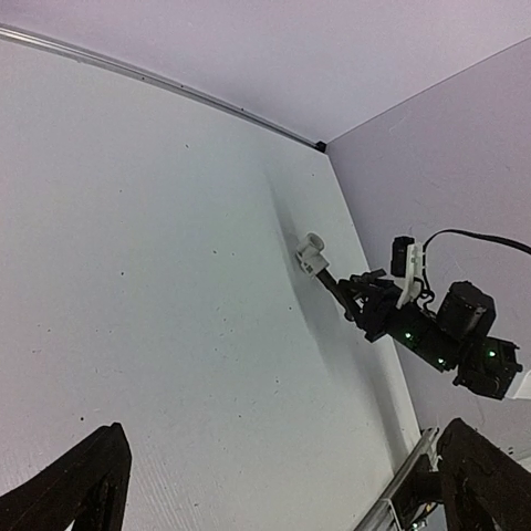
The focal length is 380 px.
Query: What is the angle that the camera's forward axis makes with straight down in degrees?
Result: 54
